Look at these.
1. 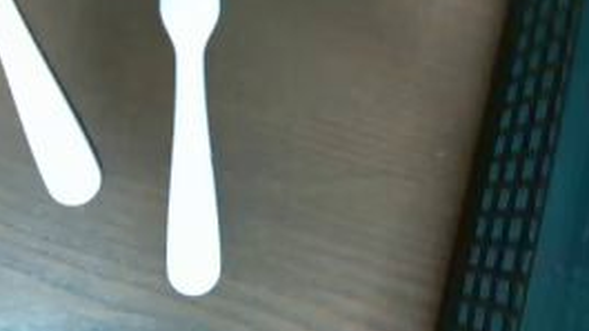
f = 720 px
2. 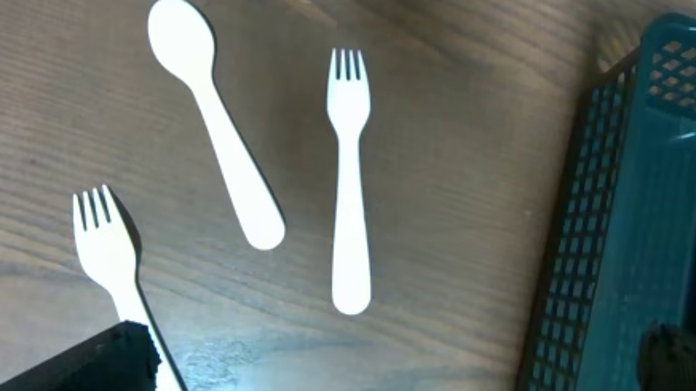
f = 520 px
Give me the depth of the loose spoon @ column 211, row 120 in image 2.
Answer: The loose spoon @ column 211, row 120 in image 2 sits about 30.8 centimetres away.
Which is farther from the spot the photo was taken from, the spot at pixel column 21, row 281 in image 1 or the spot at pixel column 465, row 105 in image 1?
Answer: Looks like the spot at pixel column 465, row 105 in image 1.
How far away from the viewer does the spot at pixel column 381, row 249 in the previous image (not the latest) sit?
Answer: Approximately 32.9 centimetres.
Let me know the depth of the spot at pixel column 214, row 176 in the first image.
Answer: About 31.1 centimetres.
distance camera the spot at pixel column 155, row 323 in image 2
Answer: The camera is 29.6 centimetres from the spot at pixel column 155, row 323 in image 2.
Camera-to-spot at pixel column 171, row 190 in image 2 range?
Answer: Looks like 30.3 centimetres.
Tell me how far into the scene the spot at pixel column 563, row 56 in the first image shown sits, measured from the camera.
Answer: The camera is 28.4 centimetres from the spot at pixel column 563, row 56 in the first image shown.
